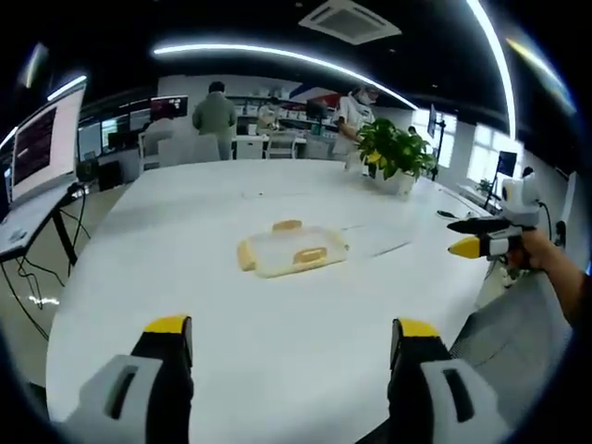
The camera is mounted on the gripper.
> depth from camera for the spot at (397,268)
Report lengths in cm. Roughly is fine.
33
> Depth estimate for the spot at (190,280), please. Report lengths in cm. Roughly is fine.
26
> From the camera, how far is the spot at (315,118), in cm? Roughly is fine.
403
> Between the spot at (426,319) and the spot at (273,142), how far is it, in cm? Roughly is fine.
317
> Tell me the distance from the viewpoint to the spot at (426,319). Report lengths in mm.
221
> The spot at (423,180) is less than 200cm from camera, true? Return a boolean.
true
